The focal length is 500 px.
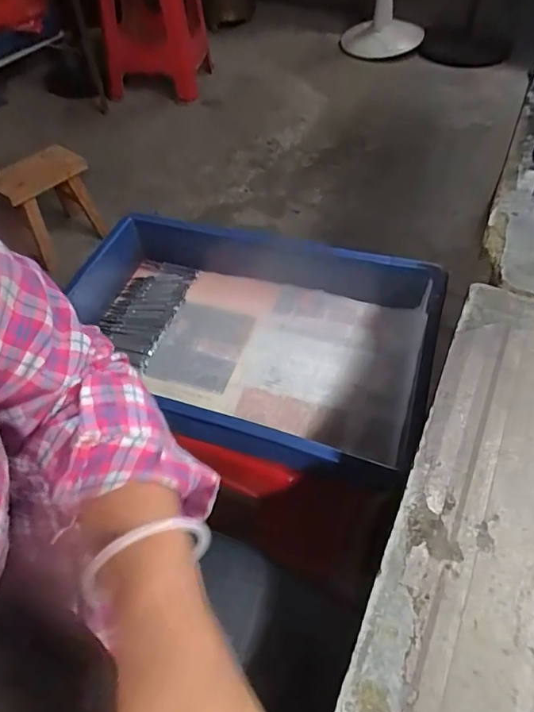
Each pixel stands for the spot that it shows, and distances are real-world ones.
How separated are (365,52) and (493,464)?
2163mm

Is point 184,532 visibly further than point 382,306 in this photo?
No

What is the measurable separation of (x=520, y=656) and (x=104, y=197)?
1980mm

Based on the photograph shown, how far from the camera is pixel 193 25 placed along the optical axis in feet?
6.007

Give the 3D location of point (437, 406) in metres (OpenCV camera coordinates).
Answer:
(0.125, 0.038, 0.366)

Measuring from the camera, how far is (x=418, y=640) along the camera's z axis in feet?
0.895

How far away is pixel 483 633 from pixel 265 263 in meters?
0.489

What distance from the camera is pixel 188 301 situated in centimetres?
66.3

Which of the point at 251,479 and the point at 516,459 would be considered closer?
the point at 516,459

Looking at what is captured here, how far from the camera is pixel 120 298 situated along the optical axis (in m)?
0.672

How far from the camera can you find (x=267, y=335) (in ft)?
2.063

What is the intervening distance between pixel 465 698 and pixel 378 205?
1425mm

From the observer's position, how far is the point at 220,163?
165.1 cm

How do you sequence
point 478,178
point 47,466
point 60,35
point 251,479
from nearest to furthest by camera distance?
1. point 47,466
2. point 251,479
3. point 478,178
4. point 60,35

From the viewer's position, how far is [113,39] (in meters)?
1.891

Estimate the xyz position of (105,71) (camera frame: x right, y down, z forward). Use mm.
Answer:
(-573, -1003, 1826)

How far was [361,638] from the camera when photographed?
27.3cm

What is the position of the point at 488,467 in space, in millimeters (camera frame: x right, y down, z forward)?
(151, 77, 339)

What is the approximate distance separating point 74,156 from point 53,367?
1.179 m

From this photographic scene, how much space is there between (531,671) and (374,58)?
7.480ft

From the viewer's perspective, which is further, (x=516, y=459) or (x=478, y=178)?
(x=478, y=178)

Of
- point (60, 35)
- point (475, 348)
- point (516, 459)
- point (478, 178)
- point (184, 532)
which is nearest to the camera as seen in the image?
point (184, 532)

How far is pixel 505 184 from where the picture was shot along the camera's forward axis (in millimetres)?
556
